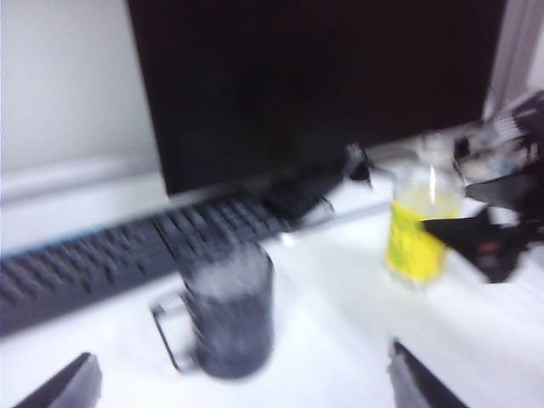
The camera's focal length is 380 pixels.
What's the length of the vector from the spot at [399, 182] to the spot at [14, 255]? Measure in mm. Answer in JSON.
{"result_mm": 459}

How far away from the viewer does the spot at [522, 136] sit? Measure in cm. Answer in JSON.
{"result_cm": 27.9}

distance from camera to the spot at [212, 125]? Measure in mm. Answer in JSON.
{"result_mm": 438}

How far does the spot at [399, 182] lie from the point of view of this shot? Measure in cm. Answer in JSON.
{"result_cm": 39.7}

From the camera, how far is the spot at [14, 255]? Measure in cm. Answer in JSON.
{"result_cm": 47.1}

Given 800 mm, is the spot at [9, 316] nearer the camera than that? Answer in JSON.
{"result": true}

